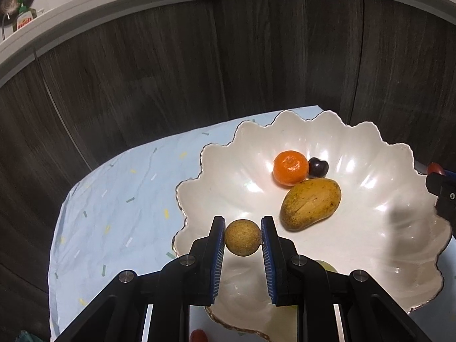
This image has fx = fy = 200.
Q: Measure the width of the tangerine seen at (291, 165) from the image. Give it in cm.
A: The tangerine seen at (291, 165): about 4.3 cm.
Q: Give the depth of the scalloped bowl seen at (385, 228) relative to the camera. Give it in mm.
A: It's 189 mm away.
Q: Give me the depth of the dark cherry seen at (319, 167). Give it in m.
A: Approximately 0.246 m.
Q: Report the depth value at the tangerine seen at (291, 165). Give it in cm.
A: Around 23.6 cm.
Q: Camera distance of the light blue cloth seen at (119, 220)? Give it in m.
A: It's 0.242 m away.
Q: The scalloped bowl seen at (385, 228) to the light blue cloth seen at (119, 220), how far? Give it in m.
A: Straight line: 0.346 m.
